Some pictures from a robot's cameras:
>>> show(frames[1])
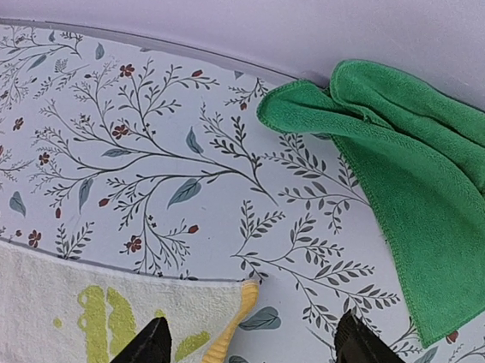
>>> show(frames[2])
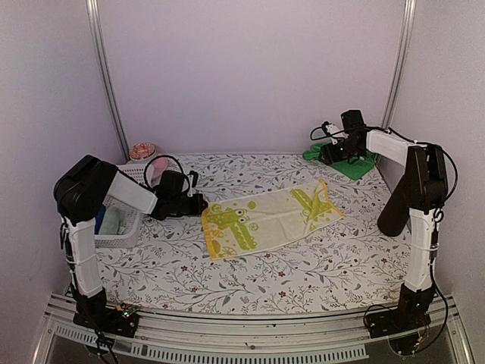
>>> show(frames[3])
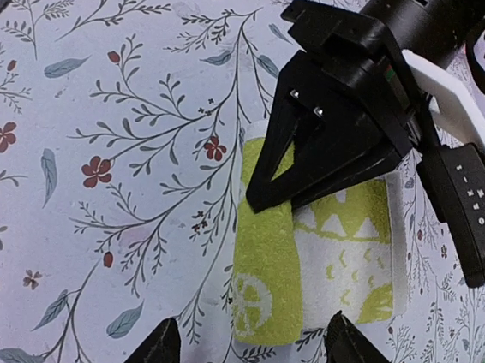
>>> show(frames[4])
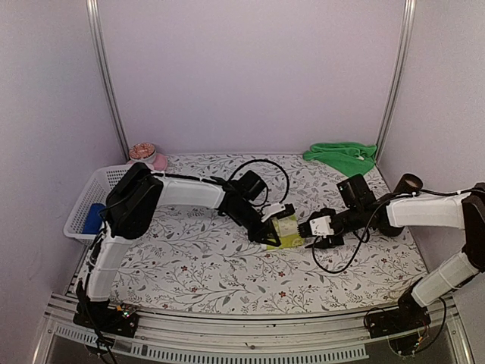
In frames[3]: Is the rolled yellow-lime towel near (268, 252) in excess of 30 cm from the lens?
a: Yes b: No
b

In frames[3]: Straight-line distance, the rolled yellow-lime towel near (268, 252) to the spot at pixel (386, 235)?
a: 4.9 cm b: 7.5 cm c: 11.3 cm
c

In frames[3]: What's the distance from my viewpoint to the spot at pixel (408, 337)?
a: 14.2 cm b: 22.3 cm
b

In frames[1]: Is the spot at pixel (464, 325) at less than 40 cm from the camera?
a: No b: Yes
b

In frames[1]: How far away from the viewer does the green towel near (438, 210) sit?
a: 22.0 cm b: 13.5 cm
a

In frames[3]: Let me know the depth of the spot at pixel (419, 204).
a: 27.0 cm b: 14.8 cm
a

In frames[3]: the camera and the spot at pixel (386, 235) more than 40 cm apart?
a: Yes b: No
b

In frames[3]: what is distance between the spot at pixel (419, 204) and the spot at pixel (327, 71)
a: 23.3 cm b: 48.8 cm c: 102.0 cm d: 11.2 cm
a

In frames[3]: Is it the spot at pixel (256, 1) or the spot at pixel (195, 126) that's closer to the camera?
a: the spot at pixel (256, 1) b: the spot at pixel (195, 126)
b

